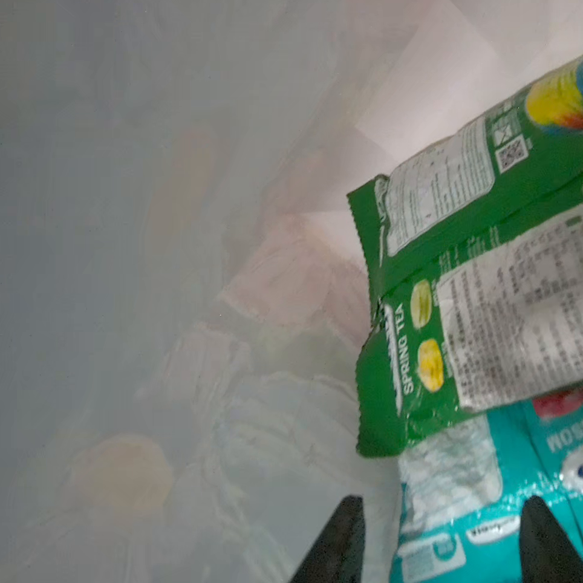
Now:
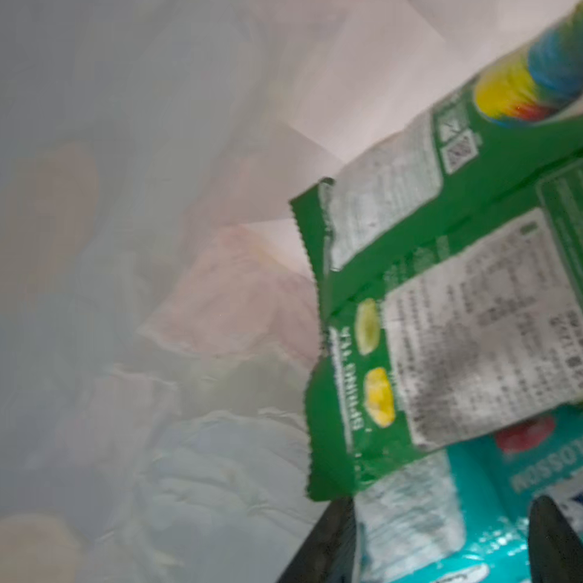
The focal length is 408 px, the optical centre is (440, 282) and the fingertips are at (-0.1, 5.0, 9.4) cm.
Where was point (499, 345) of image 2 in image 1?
[543, 321]
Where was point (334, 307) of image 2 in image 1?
[388, 288]
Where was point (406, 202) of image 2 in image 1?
[461, 196]
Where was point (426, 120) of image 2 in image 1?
[479, 126]
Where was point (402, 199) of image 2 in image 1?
[457, 194]
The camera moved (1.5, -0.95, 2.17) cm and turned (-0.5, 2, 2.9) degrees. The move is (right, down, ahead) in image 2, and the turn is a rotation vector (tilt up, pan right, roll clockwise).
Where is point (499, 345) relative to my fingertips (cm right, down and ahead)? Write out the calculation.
Same point in image 1: (543, 321)
Lens distortion: small
Corrected for the turn = (543, 321) rotated by (0.5, -2, -2.9) degrees = (530, 312)
Parallax in y = 312 − 345 = -33 px
Pixels from centre = 312 − 282 = 30 px
Depth = (focal length × move down − pixels from centre × move ahead) / parallax = (408 × (-0.95) − 30 × 2.17) / (-33) = (-387.6 − 65.1) / (-33) = -452.7 / (-33) = 13.7 cm
Right of the camera = (x − centre x) × depth / focal length = (499 − 440) × 13.7 / 408 = 2.0 cm
Down from the camera = (y − centre y) × depth / focal length = (345 − 282) × 13.7 / 408 = 2.1 cm
Offset = (right, down, depth) − fingertips = (2.0, 2.1, 13.7) − (-0.1, 5.0, 9.4) = (2.1, -2.9, 4.3) cm
Would closing now pinch that exact spot? no
